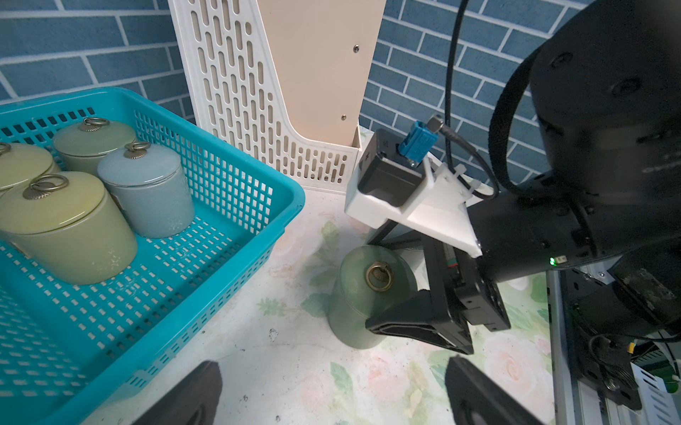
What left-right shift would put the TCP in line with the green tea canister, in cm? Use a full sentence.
Relative to the jaws, the side-to-side position of the green tea canister is 1.9 centimetres right.
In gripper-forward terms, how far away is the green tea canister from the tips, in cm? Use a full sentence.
Projected onto the approach axis, the distance from the fingertips to the green tea canister comes to 10.7 centimetres.
